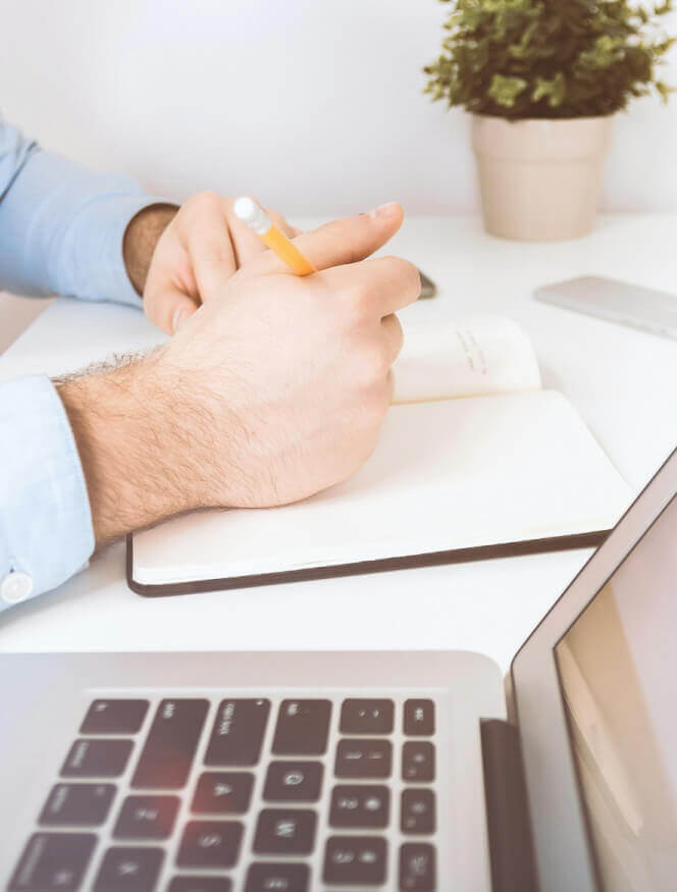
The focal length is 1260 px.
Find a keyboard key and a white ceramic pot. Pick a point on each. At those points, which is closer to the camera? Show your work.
Keyboard key: pixel (170, 745), depth ≈ 37.8 cm
White ceramic pot: pixel (540, 174), depth ≈ 84.8 cm
Comparison: 37.8 < 84.8
Closer to the camera: keyboard key
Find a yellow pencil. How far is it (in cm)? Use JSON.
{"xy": [272, 235], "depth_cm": 49.5}
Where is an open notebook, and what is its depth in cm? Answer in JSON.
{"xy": [417, 479], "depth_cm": 51.7}
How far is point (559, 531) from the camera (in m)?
0.483
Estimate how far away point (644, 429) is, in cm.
56.3
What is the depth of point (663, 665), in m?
0.368
